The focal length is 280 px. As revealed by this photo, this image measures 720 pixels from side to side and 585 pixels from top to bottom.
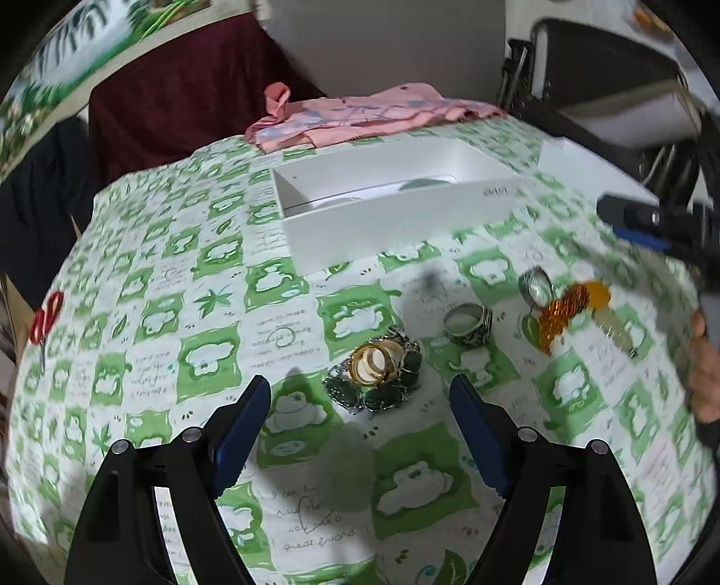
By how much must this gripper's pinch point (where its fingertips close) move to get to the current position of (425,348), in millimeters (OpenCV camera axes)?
(34, -13, 11)

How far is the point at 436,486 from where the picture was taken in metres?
0.10

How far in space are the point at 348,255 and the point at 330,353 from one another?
71mm

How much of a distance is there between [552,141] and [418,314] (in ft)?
1.17

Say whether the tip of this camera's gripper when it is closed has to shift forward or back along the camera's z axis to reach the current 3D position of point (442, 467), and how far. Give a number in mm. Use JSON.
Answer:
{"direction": "back", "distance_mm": 28}

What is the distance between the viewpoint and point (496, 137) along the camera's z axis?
0.37 m

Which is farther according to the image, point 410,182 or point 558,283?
point 410,182

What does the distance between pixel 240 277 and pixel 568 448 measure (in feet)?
0.68

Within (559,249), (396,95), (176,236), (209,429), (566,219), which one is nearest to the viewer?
(209,429)

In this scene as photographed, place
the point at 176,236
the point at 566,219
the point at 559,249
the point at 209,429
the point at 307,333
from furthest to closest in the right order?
the point at 176,236 > the point at 566,219 > the point at 559,249 > the point at 307,333 > the point at 209,429

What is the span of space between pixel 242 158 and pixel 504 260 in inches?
15.03

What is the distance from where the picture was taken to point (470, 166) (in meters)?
0.23

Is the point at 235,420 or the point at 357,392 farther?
the point at 357,392

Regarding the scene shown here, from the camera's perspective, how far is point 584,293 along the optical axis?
135 mm

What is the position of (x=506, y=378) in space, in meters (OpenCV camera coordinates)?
(0.075, 0.037, 0.126)

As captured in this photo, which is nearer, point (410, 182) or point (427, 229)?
point (427, 229)

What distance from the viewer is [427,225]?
0.19 m

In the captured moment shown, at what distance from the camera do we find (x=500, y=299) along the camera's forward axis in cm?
15.9

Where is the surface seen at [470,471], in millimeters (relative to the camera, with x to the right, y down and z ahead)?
(48, 72, 99)

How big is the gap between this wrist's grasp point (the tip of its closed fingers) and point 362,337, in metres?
0.03

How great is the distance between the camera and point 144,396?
0.415ft

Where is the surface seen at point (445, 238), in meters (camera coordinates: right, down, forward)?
(0.063, -0.051, 0.198)

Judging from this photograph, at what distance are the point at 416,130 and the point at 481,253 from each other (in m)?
0.31

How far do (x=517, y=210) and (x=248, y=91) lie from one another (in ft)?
1.72

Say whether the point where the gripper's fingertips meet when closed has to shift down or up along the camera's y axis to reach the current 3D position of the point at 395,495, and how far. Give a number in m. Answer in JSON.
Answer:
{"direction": "down", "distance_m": 0.045}

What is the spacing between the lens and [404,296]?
165mm

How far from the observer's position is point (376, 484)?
0.328 feet
